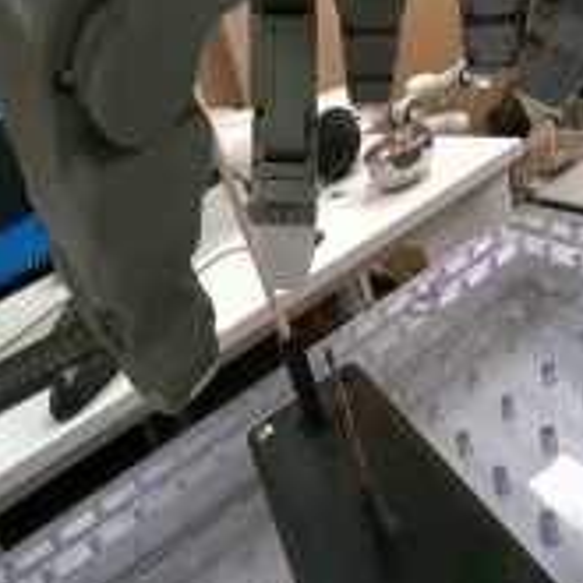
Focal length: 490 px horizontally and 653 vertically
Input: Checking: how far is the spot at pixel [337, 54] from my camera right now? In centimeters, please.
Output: Maybe 244.6 centimeters.
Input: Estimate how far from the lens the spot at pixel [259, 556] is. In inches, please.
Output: The camera is 8.4 inches from the spot at pixel [259, 556].
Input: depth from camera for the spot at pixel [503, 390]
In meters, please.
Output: The depth is 0.224 meters.
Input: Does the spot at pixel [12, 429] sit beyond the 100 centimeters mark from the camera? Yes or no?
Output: no
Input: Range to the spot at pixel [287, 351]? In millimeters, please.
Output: Maybe 238 millimeters.
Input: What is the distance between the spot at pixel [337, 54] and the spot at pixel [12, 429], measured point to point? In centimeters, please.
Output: Just about 216.4 centimeters.
